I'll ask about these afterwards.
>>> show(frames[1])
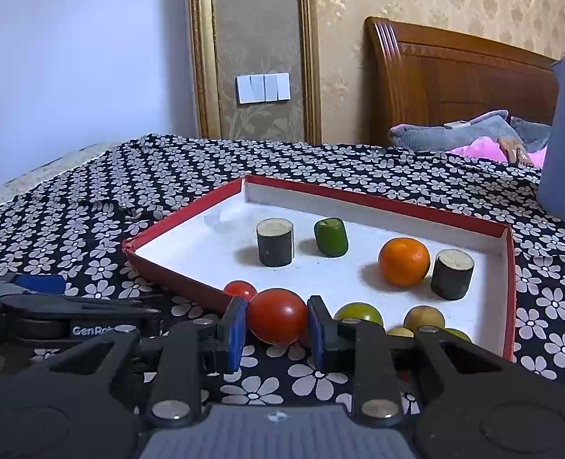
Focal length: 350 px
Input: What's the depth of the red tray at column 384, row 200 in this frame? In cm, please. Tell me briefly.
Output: Maybe 35.8 cm.
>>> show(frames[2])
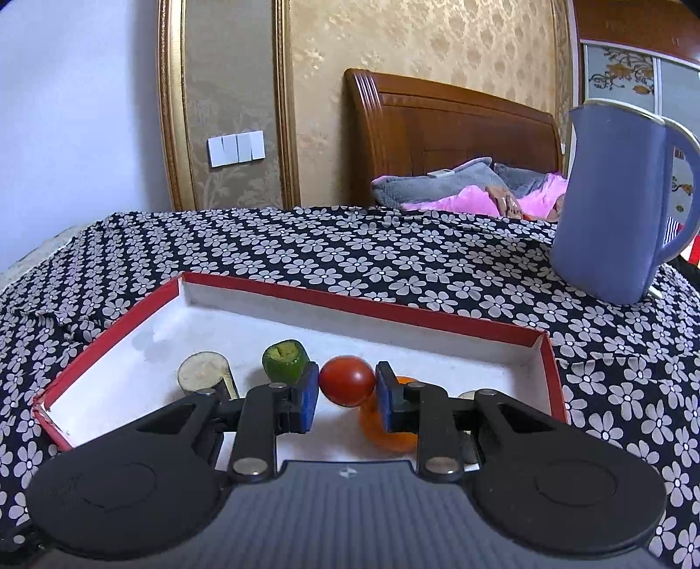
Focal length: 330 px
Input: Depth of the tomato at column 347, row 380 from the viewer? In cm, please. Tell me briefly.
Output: Maybe 13.1 cm.
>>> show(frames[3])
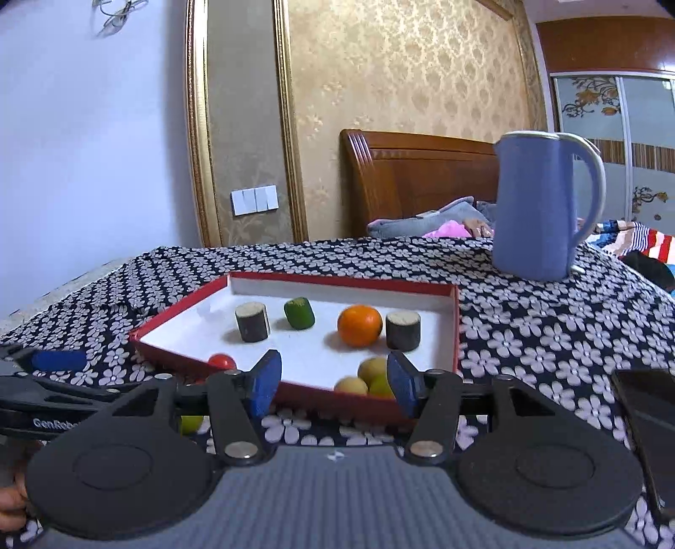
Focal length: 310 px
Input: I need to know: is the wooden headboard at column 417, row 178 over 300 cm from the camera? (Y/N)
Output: N
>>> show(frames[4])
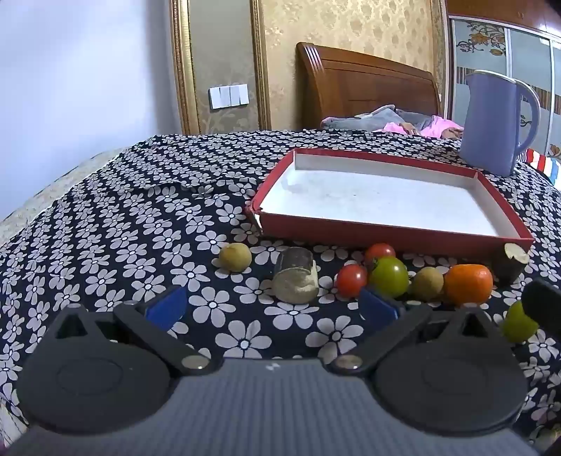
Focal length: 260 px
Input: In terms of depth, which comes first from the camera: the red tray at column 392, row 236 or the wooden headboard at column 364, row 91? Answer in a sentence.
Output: That would be the red tray.
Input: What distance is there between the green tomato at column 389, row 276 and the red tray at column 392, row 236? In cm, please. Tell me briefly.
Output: Roughly 5.4 cm in a straight line.
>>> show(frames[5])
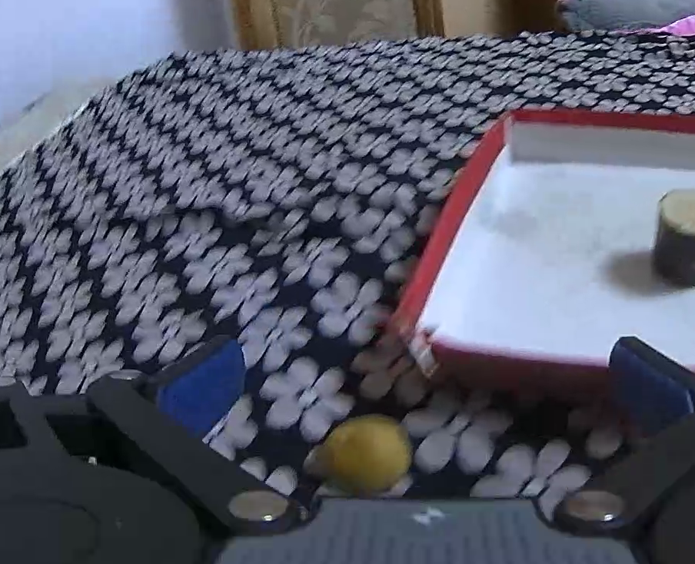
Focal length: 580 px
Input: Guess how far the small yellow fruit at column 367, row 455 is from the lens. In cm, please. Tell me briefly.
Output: Close to 18.5 cm.
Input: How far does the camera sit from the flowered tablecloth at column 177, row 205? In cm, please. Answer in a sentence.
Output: The depth is 38.1 cm.
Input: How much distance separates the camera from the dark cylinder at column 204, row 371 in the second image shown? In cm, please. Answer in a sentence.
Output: Its depth is about 17.8 cm.
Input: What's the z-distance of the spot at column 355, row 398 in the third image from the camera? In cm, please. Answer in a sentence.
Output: That's 19.7 cm.
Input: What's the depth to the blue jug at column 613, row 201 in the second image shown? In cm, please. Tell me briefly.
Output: 26.0 cm.
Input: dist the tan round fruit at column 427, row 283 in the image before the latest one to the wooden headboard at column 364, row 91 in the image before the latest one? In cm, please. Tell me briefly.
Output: Roughly 148.6 cm.
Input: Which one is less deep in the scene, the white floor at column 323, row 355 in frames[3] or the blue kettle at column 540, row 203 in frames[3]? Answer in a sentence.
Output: The white floor is in front.
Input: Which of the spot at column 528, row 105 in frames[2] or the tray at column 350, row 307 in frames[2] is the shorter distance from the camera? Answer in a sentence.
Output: It looks like the tray at column 350, row 307 in frames[2] is nearer.
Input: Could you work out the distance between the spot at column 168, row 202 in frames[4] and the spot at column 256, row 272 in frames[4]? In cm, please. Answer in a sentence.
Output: That's roughly 19.2 cm.
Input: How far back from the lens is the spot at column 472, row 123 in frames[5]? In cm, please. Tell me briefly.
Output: Approximately 40.4 cm.
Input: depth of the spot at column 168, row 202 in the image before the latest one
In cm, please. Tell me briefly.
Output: 34.7 cm, roughly.
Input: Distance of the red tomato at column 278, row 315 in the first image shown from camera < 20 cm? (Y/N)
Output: Y
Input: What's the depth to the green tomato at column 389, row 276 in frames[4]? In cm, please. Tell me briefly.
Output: Approximately 17.7 cm.
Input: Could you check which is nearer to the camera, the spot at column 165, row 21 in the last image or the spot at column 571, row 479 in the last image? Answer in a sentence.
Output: The spot at column 571, row 479 in the last image is closer.
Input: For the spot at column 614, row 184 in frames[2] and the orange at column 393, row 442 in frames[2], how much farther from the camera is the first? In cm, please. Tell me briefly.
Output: About 10.2 cm.
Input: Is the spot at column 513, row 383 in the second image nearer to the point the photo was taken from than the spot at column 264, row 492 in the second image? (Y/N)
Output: N
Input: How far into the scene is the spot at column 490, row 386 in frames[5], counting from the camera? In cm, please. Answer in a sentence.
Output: That's 20.3 cm.
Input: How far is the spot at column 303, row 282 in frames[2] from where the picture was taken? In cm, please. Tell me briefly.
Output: Estimated at 33.8 cm.
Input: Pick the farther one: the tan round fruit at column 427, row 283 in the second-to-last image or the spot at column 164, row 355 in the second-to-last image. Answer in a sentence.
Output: It's the tan round fruit at column 427, row 283 in the second-to-last image.
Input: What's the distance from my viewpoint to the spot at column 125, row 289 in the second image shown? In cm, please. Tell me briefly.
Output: 33.0 cm, roughly.
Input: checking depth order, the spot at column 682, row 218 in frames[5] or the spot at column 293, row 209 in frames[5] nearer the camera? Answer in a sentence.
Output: The spot at column 682, row 218 in frames[5] is closest.
